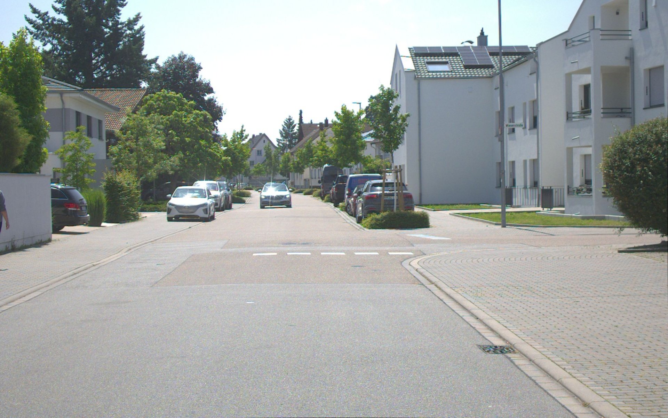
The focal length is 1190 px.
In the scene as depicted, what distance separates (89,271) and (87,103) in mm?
44547

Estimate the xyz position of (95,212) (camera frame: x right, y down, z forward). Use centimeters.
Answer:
(-735, 23, 3705)

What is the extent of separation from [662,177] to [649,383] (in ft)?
50.6

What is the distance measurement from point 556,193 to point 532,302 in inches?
1397

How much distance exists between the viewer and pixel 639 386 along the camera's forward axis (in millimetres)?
8767

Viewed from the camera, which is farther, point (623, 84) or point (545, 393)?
point (623, 84)

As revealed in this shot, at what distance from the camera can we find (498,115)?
68.6m

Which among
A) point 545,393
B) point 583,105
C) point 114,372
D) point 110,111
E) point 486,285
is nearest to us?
point 545,393

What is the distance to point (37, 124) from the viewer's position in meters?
31.1

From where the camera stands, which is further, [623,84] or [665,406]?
[623,84]

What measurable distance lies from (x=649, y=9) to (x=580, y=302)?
100ft

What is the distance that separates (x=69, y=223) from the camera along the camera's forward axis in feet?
121

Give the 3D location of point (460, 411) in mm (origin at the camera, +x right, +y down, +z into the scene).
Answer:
(879, 1397, 8114)

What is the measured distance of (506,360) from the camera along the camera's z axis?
10.4m

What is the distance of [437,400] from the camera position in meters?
8.44

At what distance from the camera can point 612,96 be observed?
43347mm

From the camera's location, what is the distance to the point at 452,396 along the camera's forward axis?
8.65 m

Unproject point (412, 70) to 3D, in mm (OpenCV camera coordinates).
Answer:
(4814, -7981, 71596)

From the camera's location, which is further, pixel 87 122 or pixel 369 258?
pixel 87 122

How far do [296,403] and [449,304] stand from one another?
6.87m

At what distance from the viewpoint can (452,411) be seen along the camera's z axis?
8.09 meters

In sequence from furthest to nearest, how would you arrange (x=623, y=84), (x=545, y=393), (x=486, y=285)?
(x=623, y=84)
(x=486, y=285)
(x=545, y=393)

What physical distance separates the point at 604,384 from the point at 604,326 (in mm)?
3404
